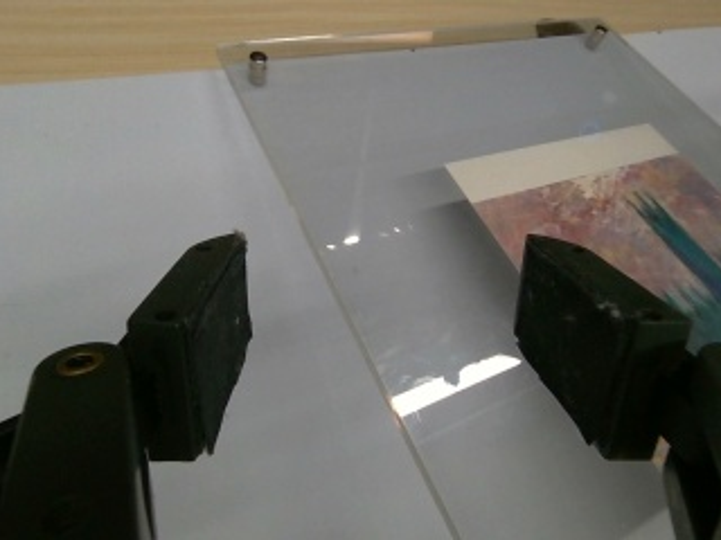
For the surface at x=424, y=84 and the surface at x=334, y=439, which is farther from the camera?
The surface at x=424, y=84

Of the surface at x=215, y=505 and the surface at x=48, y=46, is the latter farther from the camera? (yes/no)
Yes

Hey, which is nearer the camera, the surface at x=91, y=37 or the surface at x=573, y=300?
The surface at x=573, y=300

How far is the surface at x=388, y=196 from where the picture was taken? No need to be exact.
218 mm

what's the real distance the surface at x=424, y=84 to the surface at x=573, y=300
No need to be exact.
198 mm

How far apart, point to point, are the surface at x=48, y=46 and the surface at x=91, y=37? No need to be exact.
19 mm

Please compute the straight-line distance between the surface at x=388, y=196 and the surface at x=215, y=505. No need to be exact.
138 mm

